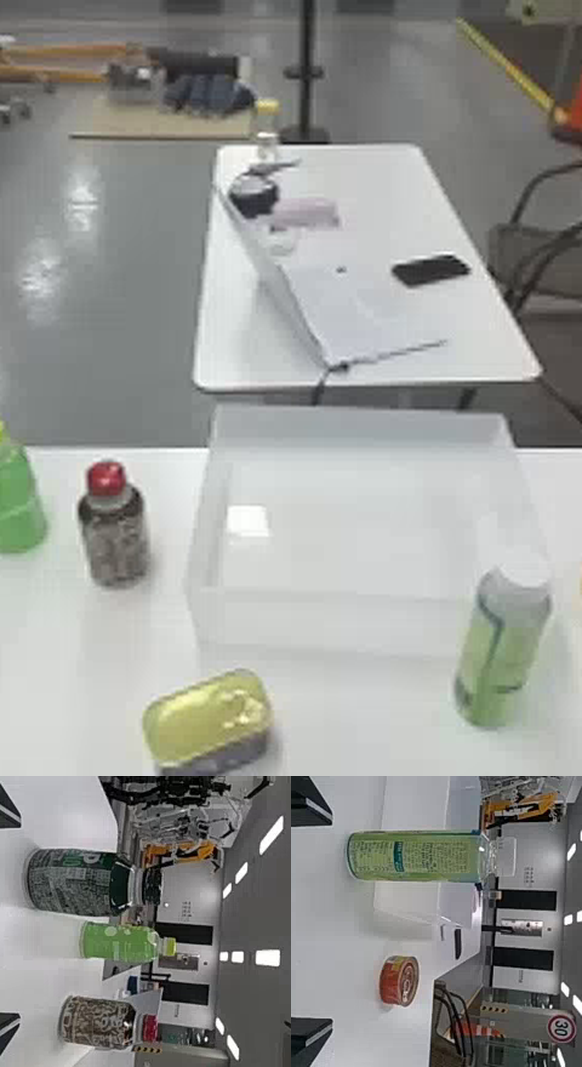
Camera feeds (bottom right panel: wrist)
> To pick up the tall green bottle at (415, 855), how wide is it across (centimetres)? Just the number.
4.9
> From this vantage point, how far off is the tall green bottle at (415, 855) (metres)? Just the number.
0.256
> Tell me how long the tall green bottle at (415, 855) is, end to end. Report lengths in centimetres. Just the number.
14.3
